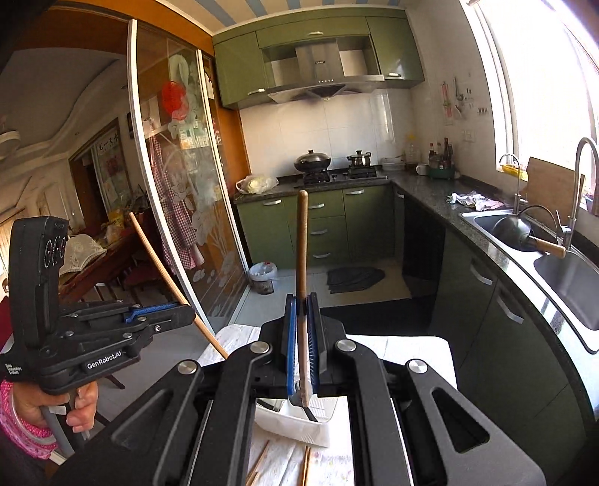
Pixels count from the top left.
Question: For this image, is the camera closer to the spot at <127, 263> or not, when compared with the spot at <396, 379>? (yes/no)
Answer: no

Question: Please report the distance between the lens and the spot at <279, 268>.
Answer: around 6.9 feet

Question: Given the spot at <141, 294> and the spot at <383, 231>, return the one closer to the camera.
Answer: the spot at <383, 231>

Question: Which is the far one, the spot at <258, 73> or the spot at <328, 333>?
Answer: the spot at <258, 73>

